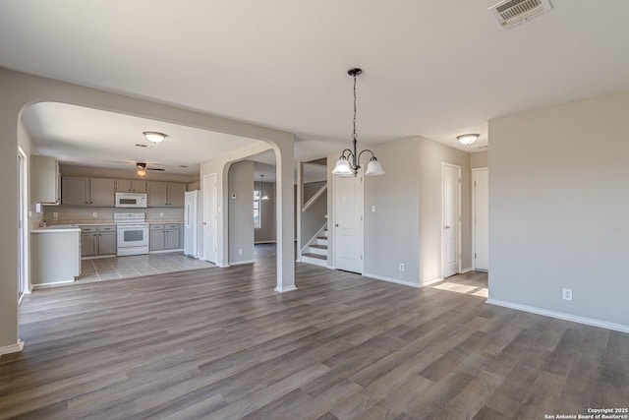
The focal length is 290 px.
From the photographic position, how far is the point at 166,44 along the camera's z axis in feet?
7.31

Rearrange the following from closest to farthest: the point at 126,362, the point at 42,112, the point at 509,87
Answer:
the point at 126,362
the point at 509,87
the point at 42,112

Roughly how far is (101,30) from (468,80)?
10.1ft

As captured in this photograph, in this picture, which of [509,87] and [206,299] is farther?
[206,299]

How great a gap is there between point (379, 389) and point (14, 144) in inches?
146

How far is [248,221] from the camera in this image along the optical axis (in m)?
7.15

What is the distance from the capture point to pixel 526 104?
11.3 feet

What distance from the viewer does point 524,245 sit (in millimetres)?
3736

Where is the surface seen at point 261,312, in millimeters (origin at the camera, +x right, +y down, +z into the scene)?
(-662, 1286, 3678)

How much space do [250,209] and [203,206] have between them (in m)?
1.34

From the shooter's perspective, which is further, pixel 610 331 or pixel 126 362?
pixel 610 331

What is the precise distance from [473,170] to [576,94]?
2992mm

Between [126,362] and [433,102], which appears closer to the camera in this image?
[126,362]

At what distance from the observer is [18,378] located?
2221 millimetres

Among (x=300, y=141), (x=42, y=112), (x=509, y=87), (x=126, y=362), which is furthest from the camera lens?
(x=300, y=141)

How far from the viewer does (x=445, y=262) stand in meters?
5.48

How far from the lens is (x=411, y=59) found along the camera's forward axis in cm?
244

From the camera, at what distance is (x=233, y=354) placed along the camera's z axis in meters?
2.60

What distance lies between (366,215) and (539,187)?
109 inches

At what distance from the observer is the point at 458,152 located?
19.0ft

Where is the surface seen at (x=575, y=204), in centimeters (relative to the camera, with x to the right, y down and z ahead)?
(301, -7, 337)

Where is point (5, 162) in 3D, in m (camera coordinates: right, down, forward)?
(-2.73, -0.42, 2.58)

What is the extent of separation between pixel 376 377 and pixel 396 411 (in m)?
0.38
